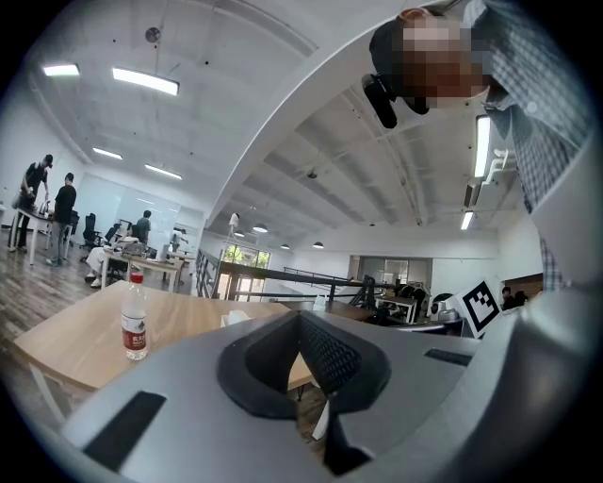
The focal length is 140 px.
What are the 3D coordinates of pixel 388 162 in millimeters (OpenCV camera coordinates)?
(1909, -1678, 2514)

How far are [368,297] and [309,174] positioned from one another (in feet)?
8.26

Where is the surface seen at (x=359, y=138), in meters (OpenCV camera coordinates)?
(1.138, -1.945, 2.219)

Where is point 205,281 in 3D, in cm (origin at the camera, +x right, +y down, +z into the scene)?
(-132.8, 57.4, 178.7)

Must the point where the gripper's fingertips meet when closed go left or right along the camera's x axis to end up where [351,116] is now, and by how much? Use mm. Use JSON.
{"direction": "right", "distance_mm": 863}

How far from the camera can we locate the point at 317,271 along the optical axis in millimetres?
6205

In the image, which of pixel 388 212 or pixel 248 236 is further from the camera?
pixel 248 236

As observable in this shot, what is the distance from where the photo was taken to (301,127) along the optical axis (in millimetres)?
2213

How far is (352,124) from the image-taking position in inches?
77.69

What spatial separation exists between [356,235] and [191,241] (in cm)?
652.5

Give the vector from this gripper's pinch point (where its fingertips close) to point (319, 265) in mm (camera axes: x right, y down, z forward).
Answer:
(924, 1021, 6135)

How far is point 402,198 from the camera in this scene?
3.56m

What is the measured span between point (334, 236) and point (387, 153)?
4450 millimetres

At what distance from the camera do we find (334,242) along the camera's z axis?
626.4cm

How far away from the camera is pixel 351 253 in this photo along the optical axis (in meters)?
5.82

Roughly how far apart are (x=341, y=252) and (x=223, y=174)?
5.46 m

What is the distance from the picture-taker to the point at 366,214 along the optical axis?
5253 mm

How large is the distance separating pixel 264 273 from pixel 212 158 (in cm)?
414.6

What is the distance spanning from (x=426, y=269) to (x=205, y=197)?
8966 millimetres

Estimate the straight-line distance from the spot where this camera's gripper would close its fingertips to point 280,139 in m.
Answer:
1.45

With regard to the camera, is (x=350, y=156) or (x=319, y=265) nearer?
(x=350, y=156)

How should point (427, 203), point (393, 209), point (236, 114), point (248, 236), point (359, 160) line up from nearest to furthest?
1. point (236, 114)
2. point (359, 160)
3. point (427, 203)
4. point (393, 209)
5. point (248, 236)

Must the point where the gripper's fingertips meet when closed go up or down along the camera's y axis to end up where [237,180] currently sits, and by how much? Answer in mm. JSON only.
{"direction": "up", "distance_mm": 971}

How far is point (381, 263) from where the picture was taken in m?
5.86

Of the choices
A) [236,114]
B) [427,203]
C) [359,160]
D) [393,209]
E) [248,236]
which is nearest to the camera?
[236,114]

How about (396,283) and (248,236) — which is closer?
(396,283)

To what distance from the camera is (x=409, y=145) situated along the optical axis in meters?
1.82
